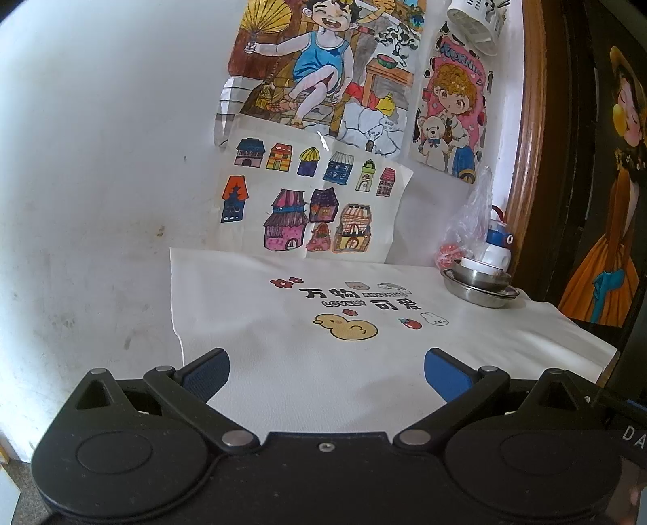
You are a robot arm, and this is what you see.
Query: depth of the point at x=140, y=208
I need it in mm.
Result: 415 mm
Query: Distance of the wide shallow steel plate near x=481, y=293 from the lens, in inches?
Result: 19.6 in
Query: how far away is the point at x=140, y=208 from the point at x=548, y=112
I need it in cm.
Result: 100.8 cm
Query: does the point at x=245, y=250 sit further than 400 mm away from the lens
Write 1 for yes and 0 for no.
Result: 1
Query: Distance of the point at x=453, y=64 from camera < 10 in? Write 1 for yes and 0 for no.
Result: 0
